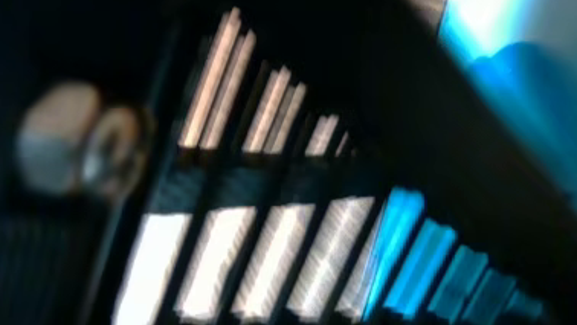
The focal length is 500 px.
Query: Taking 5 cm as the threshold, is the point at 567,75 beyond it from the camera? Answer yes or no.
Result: Yes.
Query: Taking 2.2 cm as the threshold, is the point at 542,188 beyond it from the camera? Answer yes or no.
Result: Yes.
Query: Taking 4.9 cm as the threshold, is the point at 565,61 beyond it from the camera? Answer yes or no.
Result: Yes.
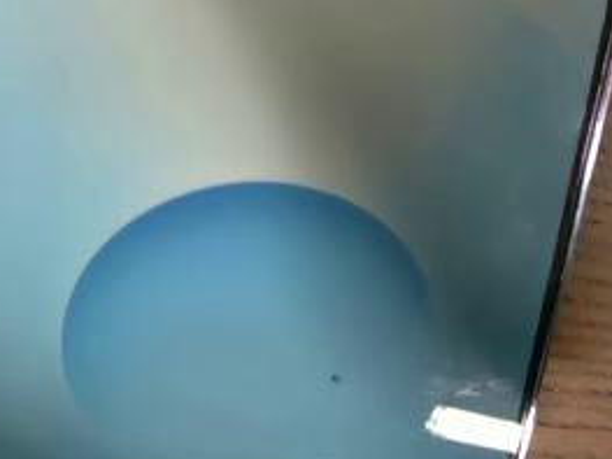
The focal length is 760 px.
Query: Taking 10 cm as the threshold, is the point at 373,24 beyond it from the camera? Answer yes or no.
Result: No.
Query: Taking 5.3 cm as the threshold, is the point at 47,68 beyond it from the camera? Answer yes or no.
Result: Yes.
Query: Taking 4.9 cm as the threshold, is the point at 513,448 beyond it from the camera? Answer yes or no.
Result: Yes.
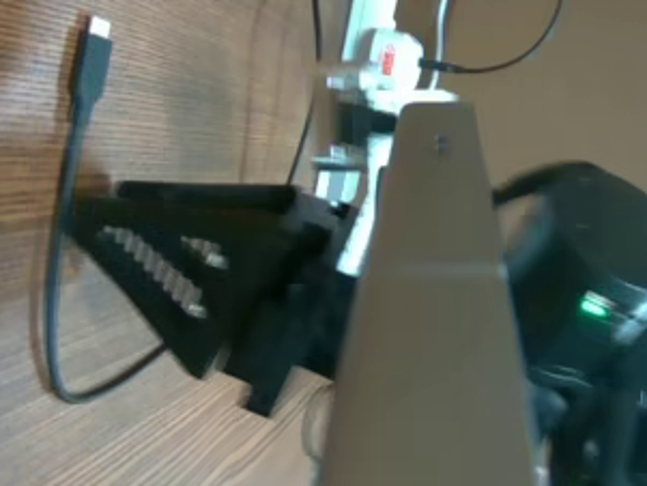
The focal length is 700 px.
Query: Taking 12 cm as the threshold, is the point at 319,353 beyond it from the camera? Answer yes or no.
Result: Yes.
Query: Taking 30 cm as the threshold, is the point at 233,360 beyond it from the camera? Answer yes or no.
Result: No.
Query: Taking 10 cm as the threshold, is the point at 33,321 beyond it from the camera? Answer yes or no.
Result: Yes.
